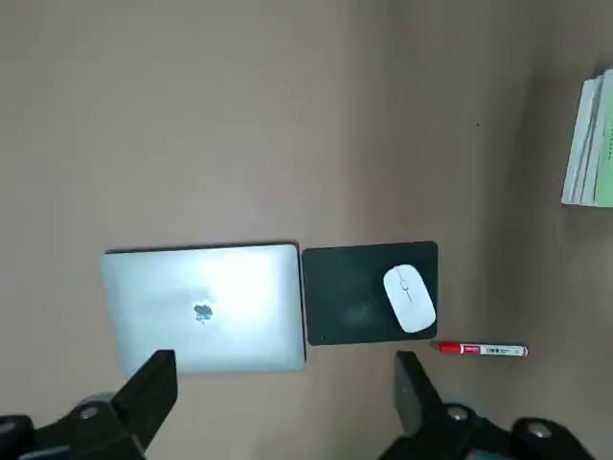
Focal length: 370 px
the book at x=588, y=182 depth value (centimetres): 50
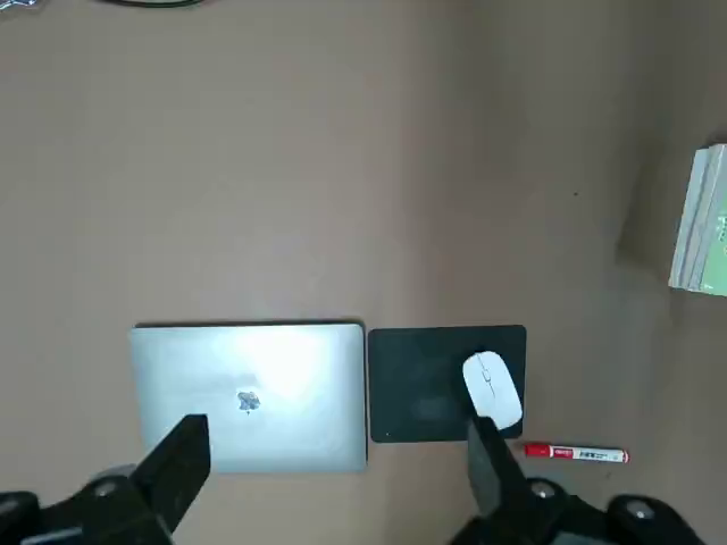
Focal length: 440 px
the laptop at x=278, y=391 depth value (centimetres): 59
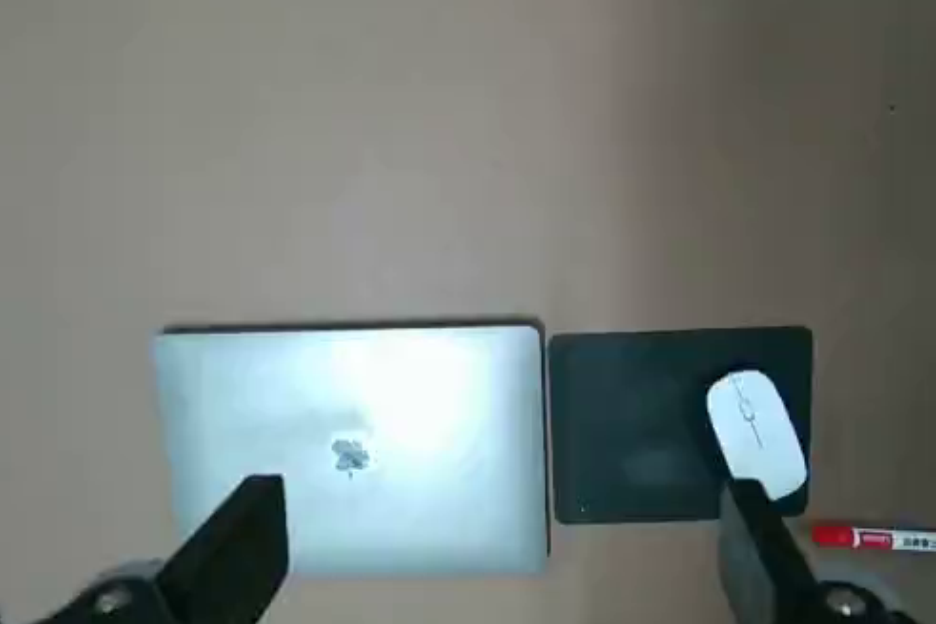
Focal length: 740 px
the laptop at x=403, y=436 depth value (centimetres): 59
